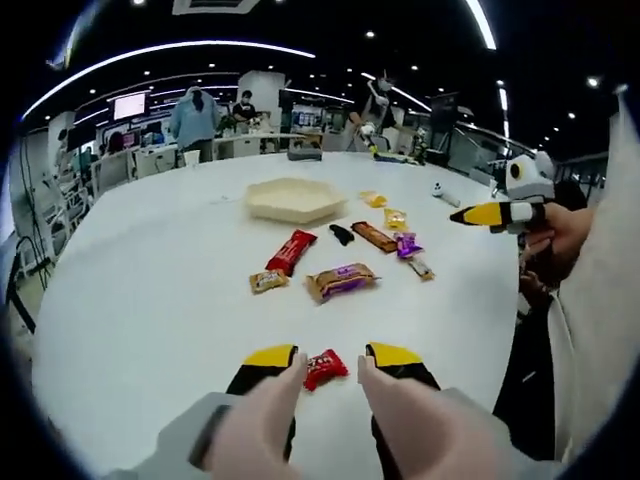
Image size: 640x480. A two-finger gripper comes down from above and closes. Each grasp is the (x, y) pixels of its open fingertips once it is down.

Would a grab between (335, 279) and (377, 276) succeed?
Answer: No

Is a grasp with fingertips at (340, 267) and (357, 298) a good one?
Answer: Yes

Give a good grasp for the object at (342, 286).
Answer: [[323, 269], [363, 297]]

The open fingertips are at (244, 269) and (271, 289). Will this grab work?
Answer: No

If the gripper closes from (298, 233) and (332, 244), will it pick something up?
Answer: No

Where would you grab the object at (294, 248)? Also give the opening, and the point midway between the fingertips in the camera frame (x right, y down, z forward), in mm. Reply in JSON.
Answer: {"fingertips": [[272, 255], [304, 266]], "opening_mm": 49, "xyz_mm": [-51, 18, 273]}

